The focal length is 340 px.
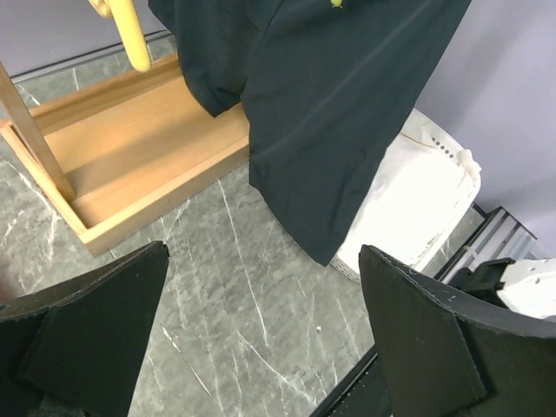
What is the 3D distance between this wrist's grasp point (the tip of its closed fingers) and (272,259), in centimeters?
39.4

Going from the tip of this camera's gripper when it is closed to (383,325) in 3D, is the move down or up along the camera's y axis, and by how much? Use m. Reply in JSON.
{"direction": "down", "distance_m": 0.022}

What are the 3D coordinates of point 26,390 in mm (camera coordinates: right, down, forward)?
(-51, 37, 69)

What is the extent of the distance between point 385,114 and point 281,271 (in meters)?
0.28

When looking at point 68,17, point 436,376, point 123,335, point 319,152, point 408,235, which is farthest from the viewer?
point 68,17

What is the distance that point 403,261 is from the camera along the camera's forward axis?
0.51 metres

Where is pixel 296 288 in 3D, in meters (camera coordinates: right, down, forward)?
(0.031, 0.121, 0.526)

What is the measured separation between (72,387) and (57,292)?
24 millimetres

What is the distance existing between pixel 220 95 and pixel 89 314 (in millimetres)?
575

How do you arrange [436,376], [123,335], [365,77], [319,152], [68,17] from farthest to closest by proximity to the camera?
[68,17], [319,152], [365,77], [123,335], [436,376]

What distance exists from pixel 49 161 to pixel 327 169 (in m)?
0.35

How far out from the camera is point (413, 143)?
63.3cm

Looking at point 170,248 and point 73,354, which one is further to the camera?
point 170,248

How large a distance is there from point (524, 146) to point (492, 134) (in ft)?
0.19

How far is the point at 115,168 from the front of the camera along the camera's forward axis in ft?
1.78

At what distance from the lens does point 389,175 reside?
0.59 m

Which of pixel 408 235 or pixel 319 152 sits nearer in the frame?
pixel 319 152

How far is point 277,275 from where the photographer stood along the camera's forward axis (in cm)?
52.8

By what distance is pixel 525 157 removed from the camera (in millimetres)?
619

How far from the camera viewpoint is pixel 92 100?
21.88 inches

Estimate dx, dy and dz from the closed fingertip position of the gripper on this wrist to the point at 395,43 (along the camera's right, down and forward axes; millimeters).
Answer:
(114, -170, 156)

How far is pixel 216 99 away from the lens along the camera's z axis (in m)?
0.62

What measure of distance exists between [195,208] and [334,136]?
0.26 meters

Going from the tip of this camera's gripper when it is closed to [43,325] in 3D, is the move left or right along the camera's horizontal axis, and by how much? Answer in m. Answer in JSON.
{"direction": "left", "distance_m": 0.044}

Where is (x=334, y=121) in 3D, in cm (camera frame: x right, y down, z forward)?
(6.6, -10.2, 38.6)

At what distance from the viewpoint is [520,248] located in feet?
2.18

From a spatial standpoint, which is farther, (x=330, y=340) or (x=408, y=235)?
(x=408, y=235)
